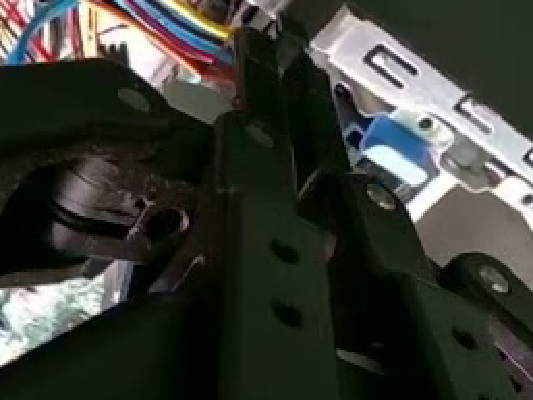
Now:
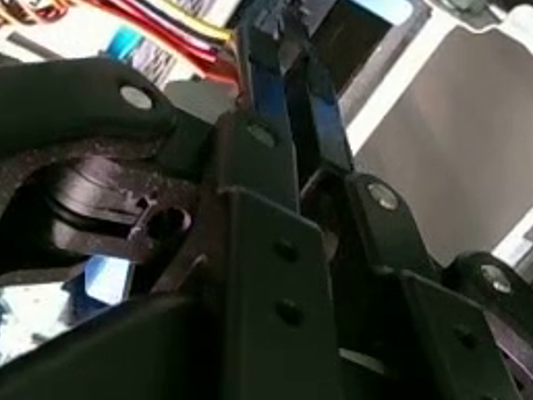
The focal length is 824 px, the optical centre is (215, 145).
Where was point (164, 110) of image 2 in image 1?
on the gripper
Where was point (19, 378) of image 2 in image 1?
on the gripper
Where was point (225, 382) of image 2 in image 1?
on the gripper
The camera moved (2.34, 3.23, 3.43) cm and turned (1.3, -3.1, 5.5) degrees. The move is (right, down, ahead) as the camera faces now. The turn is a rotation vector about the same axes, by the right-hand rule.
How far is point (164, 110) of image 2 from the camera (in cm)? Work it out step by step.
Same point in image 1: it moves with the camera, so can't triangulate
Depth ~ 11.5 cm
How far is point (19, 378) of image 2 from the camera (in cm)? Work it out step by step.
Same point in image 1: it moves with the camera, so can't triangulate
Depth ~ 7.2 cm
